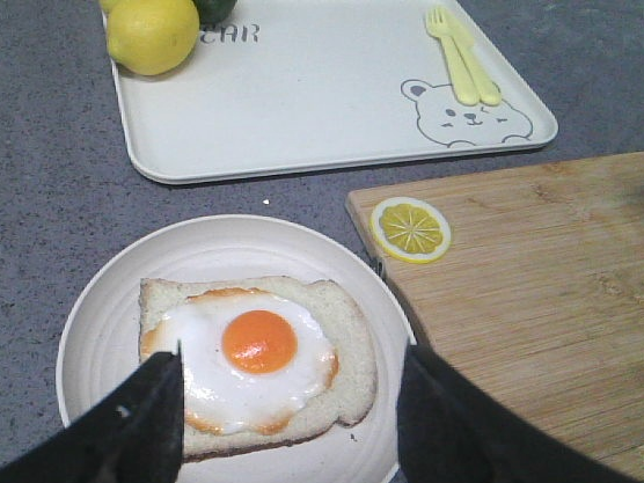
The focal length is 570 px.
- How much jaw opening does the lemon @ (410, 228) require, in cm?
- Maybe 5.7 centimetres.
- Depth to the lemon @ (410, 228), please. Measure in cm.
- It's roughly 39.6 centimetres from the lens.
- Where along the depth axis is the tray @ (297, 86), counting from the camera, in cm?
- 50.6 centimetres, roughly.
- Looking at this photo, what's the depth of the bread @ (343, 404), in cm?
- The camera is 31.3 centimetres from the bread @ (343, 404).
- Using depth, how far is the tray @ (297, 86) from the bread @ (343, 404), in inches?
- Around 11.9 inches.
